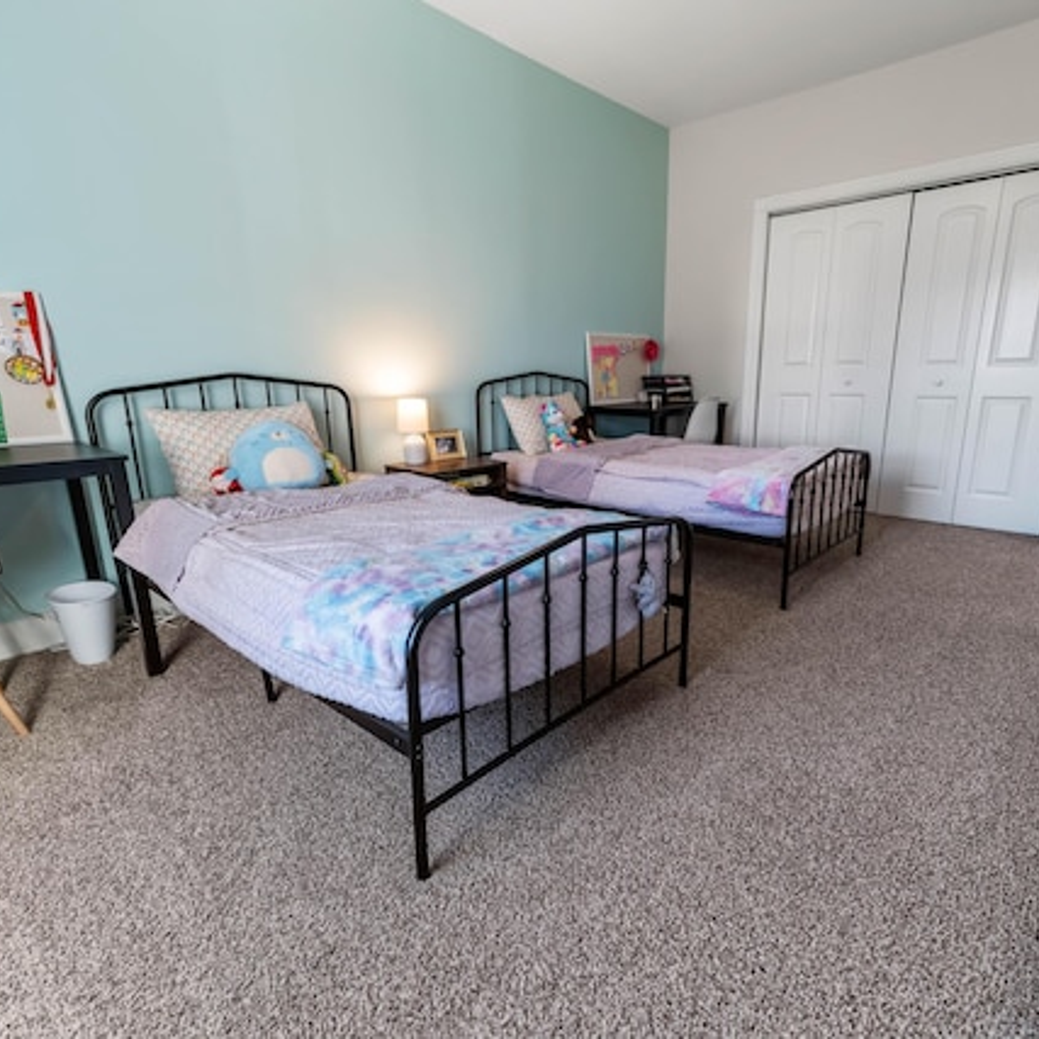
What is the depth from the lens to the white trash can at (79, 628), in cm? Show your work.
Opposite edges: (84, 580), (84, 666)
Actual size parallel to the image plane ≈ 30.7 cm
Apparent size = 666 - 580 = 86 px
Focal length ≈ 620 px
Distance from the camera = focal length · actual size / apparent size = 620 · 30.7 / 86 = 221.3 cm
